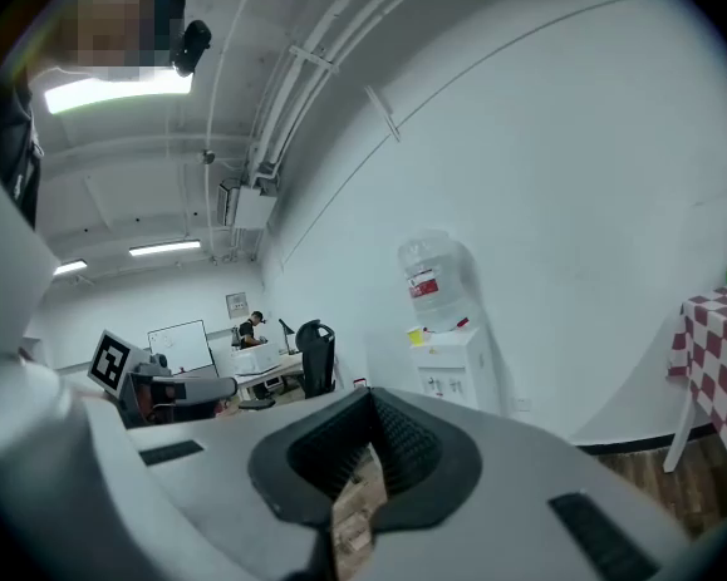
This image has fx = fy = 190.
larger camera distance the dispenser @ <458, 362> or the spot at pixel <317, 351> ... The spot at pixel <317, 351>
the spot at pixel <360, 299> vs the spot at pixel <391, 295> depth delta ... 0.26 metres
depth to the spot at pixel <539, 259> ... 0.61 metres
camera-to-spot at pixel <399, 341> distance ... 1.31 metres
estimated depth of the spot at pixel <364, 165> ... 1.29 metres
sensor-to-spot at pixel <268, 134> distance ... 1.30 metres
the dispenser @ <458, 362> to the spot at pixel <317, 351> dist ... 0.74 metres
